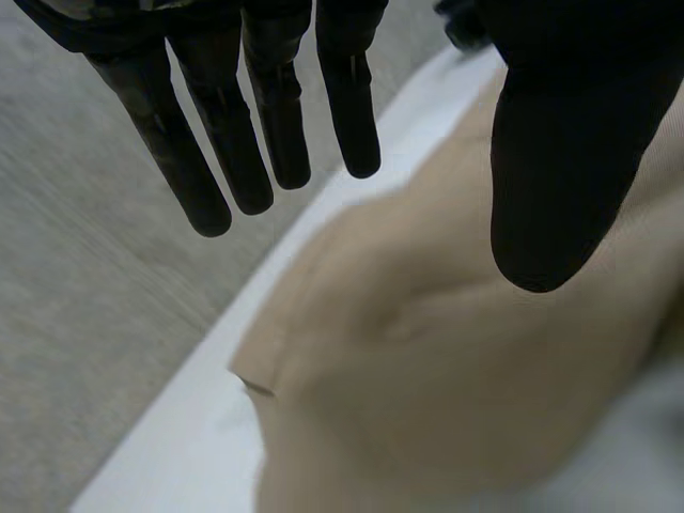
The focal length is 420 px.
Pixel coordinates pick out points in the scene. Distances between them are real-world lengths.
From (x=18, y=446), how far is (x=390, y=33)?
850mm

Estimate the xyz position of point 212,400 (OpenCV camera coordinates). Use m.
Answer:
(-0.106, 0.114, 0.340)

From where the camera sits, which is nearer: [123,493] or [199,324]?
[123,493]

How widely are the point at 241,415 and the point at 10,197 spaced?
1.125 ft

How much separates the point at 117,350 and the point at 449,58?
0.639 m

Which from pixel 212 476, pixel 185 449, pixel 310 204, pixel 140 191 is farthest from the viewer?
pixel 310 204

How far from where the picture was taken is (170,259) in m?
0.502

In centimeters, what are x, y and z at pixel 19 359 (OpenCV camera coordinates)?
(-31.3, 9.6, 40.2)

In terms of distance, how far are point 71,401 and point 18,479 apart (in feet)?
0.243

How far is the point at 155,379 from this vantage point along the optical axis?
0.471 meters

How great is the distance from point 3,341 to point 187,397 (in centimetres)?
18.5

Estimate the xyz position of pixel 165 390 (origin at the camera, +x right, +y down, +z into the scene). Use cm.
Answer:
(-19.8, 14.5, 46.4)

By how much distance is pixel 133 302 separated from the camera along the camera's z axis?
0.470 meters

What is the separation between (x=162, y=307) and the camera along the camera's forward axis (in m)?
0.488

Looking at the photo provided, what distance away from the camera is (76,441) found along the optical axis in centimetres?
41.7

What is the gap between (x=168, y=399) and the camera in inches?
17.06

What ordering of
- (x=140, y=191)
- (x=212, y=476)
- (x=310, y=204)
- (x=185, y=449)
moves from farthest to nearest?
(x=310, y=204)
(x=140, y=191)
(x=185, y=449)
(x=212, y=476)

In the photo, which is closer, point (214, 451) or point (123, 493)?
point (214, 451)

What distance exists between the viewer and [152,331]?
1.564 ft

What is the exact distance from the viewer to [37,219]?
429 millimetres

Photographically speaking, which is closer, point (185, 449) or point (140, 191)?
point (185, 449)

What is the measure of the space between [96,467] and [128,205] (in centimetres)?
28.1

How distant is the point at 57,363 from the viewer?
0.419m
